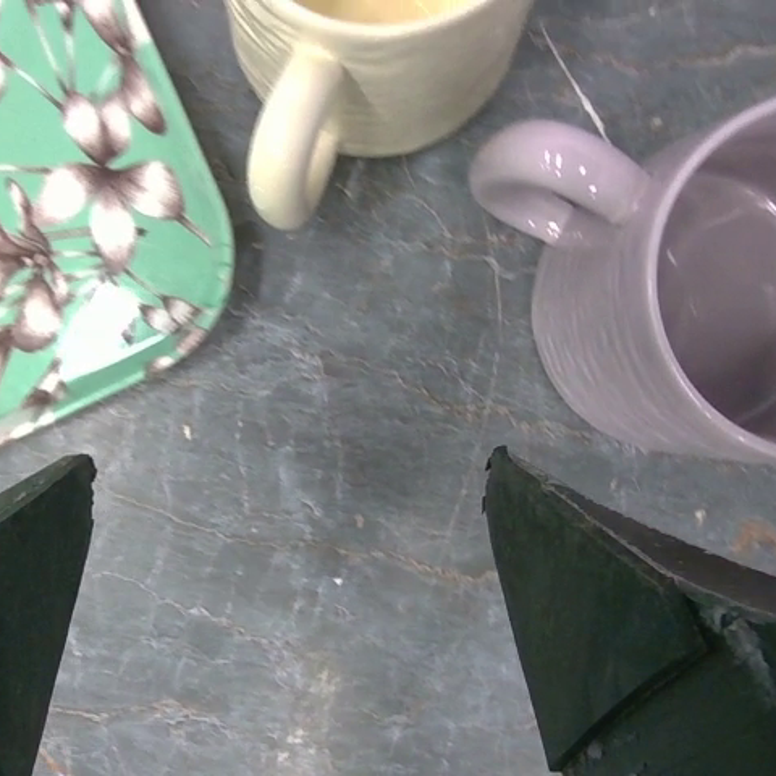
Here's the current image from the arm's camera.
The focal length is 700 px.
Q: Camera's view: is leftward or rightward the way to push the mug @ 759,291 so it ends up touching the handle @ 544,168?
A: Leftward
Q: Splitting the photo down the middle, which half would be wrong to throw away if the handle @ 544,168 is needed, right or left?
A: Right
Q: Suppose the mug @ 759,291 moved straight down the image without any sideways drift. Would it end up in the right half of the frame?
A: Yes
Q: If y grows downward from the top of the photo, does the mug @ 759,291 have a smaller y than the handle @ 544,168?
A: No
